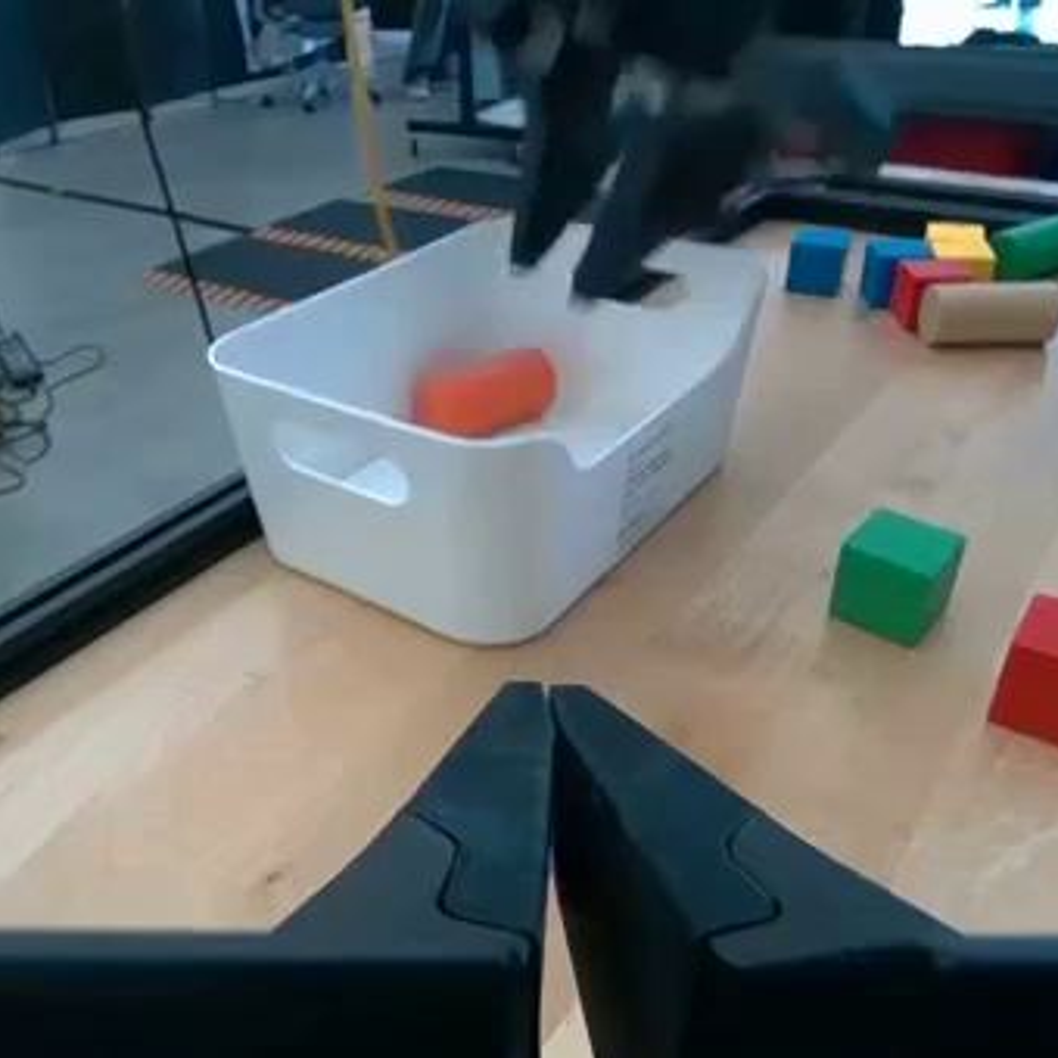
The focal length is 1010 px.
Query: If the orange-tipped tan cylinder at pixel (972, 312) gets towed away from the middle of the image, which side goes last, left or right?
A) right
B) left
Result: B)
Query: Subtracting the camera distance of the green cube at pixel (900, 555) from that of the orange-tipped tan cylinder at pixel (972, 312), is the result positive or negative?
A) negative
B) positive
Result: B)
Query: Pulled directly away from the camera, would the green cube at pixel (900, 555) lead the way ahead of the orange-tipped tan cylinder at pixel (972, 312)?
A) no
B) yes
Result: A)
